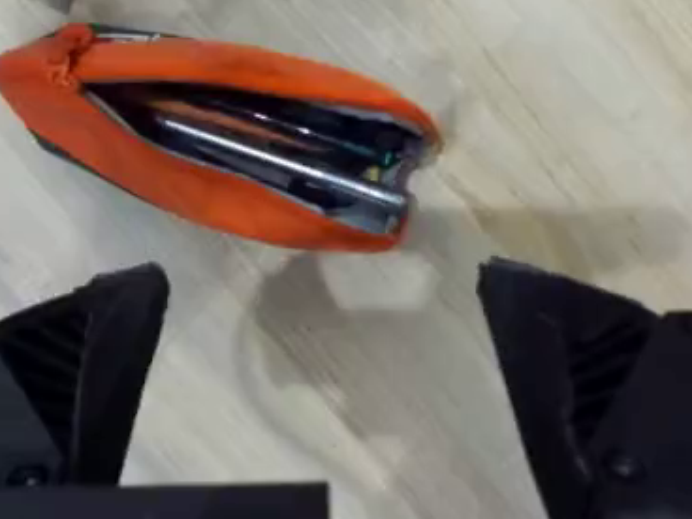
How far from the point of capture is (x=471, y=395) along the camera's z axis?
0.402 m

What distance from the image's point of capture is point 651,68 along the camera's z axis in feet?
1.255

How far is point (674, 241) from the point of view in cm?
38.9

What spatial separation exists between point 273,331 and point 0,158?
0.196 metres

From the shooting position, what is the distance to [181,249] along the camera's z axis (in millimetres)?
405

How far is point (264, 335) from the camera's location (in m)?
0.406

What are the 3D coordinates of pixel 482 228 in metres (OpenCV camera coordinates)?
(0.077, -0.018, 0.394)

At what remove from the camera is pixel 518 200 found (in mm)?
392

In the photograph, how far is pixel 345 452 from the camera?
40.9 cm

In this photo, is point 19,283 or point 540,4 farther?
point 19,283

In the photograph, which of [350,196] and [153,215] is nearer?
[350,196]

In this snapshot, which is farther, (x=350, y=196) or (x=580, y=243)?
(x=580, y=243)

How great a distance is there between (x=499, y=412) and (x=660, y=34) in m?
0.229

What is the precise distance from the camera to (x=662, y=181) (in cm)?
38.7

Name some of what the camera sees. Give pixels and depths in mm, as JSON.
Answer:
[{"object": "bag", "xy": [219, 136], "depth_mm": 356}]

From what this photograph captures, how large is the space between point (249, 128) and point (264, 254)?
0.264 feet

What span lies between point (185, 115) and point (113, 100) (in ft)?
0.135

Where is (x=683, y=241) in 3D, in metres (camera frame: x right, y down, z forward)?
(0.187, -0.010, 0.389)
